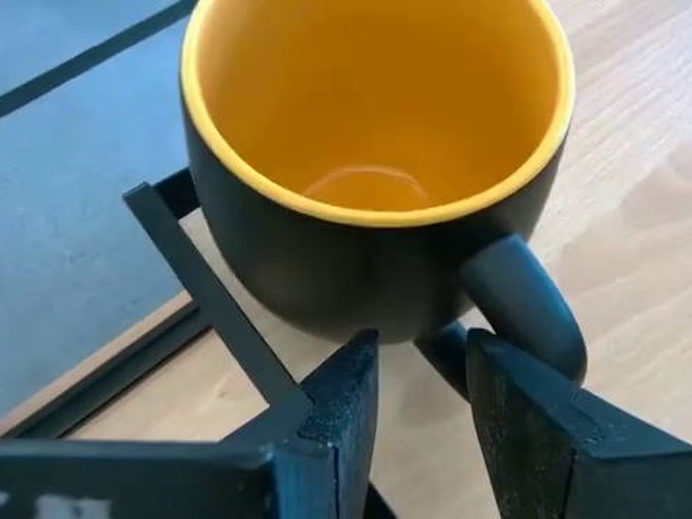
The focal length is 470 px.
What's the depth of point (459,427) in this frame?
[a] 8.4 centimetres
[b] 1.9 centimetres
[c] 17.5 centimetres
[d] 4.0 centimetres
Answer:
[c] 17.5 centimetres
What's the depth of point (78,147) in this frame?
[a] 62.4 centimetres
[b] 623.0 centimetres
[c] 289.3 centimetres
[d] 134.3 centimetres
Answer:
[d] 134.3 centimetres
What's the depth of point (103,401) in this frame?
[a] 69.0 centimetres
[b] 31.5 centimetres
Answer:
[b] 31.5 centimetres
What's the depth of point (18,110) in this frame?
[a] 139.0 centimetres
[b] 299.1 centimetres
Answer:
[a] 139.0 centimetres
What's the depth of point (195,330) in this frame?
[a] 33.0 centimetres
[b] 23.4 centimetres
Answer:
[a] 33.0 centimetres
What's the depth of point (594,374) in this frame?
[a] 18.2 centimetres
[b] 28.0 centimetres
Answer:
[a] 18.2 centimetres
